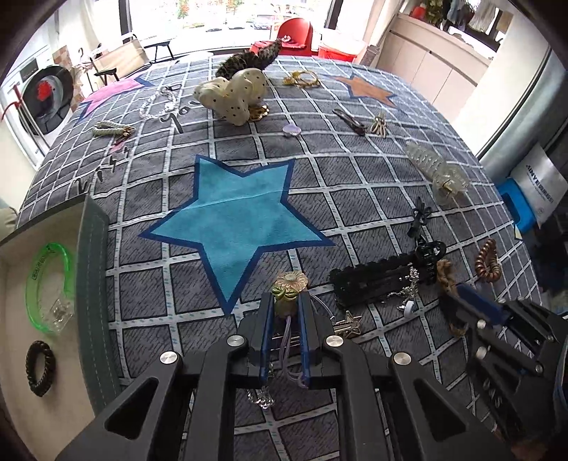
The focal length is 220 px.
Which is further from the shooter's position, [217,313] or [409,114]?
[409,114]

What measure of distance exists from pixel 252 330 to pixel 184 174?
0.14m

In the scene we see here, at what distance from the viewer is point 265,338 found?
0.266 ft

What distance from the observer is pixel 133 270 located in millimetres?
125

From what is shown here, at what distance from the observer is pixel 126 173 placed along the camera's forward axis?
158 mm

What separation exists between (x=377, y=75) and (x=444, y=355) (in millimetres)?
531

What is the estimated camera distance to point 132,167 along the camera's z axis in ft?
0.53

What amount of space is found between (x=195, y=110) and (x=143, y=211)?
0.477 ft

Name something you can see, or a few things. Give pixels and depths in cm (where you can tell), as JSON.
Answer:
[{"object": "green bangle", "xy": [49, 284]}, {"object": "star-patterned quilt", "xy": [249, 227], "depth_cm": 15.1}, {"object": "beige tray", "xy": [22, 290]}, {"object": "flower charm", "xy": [289, 284], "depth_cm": 13.3}, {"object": "dark coil tie", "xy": [39, 367]}]

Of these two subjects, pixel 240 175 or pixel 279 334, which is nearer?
pixel 279 334

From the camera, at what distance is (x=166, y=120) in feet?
0.64

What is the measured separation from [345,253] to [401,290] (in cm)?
5.0

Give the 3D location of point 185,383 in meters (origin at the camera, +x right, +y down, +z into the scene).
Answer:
(-0.037, 0.051, 0.061)

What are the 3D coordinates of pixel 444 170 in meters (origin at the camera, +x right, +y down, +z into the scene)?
(0.171, -0.079, 0.183)

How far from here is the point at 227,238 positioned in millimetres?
145

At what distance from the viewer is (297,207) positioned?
6.41 inches

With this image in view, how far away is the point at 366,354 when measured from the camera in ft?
0.24

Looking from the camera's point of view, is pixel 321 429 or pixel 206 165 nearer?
pixel 321 429
